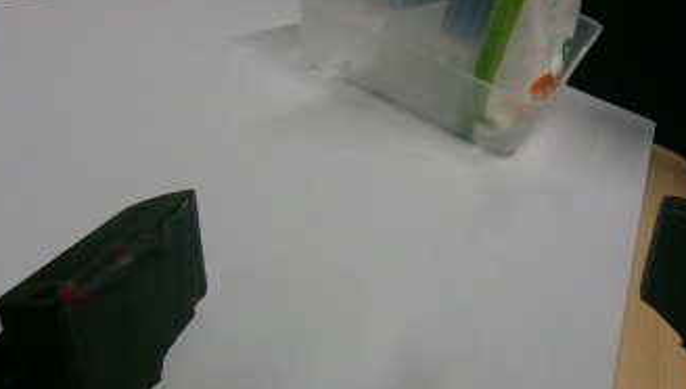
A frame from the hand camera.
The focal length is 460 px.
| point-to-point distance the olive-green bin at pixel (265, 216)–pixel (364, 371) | not in this picture |
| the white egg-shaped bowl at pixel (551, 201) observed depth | no white egg-shaped bowl visible |
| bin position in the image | (398, 47) |
